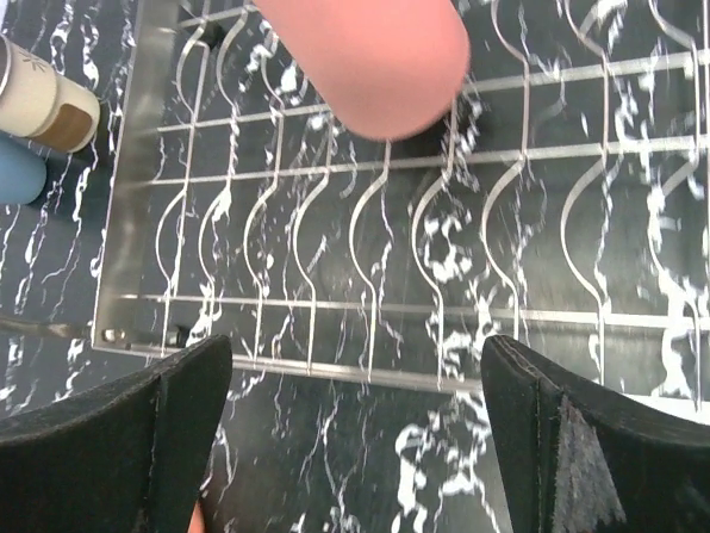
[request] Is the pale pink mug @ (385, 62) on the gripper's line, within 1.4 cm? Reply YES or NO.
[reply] NO
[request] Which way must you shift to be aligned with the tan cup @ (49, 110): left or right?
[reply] left
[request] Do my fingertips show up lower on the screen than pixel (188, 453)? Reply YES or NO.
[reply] NO
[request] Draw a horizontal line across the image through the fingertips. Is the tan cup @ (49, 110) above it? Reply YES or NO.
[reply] YES
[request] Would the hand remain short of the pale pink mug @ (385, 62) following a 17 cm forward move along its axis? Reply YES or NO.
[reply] NO
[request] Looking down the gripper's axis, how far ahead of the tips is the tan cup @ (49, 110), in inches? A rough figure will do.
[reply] 12
